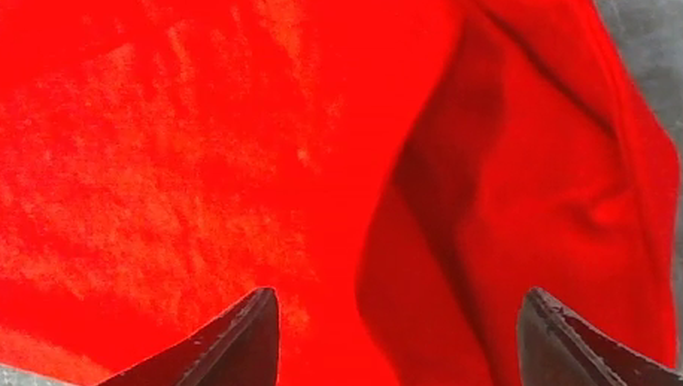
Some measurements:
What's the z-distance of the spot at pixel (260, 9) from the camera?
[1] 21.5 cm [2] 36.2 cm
1
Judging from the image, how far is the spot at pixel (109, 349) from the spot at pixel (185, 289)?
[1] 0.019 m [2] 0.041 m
2
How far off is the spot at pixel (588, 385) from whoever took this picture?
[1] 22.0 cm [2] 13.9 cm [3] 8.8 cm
3
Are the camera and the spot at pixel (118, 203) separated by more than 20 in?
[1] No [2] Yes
1
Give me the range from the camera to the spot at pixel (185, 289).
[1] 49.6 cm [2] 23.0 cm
2
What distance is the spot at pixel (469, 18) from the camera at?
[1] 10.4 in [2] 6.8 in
2
